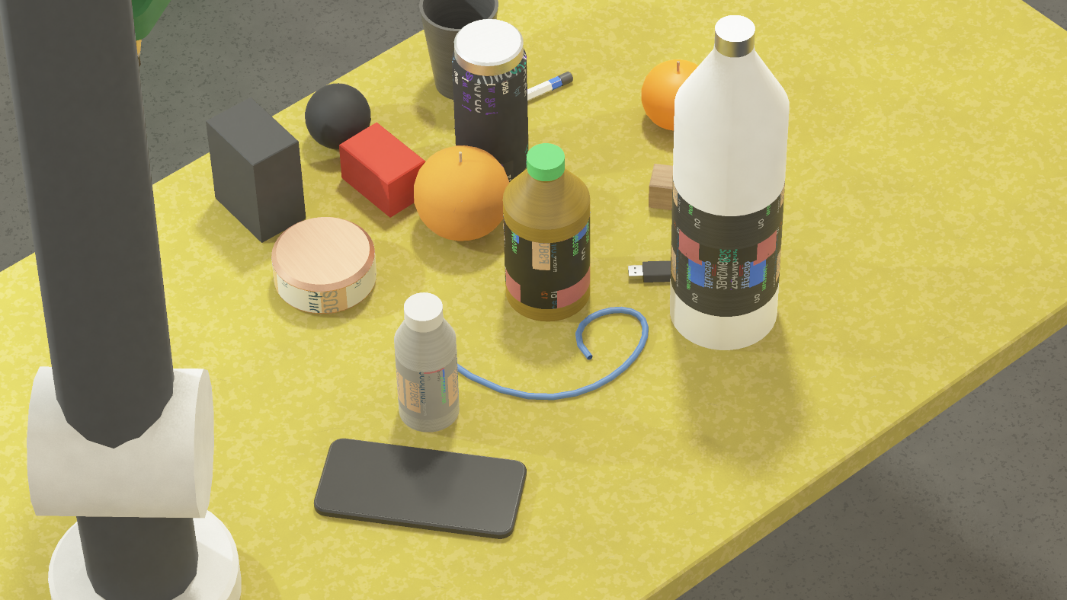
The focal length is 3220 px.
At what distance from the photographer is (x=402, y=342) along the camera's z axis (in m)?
2.50

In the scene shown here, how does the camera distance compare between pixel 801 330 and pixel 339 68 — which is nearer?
pixel 801 330

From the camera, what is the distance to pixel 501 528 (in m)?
2.48

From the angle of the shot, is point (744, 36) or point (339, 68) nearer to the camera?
point (744, 36)

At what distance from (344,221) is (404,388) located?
201 millimetres

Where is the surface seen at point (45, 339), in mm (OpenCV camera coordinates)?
(-398, 33, 2630)

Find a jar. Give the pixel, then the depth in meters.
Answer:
[491, 92], 2.659 meters

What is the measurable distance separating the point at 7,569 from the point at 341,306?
0.36 meters

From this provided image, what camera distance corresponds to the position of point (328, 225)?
104.94 inches

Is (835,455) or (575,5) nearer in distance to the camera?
(835,455)

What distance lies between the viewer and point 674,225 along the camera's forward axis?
255.0cm

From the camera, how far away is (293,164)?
2.67 m

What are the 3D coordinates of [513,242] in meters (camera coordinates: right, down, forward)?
(-0.016, -0.046, 2.586)

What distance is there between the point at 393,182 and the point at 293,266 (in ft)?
0.40

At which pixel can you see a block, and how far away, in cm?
(380,168), 270.1 cm

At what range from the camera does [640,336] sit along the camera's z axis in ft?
8.61

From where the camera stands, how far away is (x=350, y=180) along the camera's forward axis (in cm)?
274.0

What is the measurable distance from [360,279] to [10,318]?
0.29 meters

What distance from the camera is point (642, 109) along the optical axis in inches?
110.46
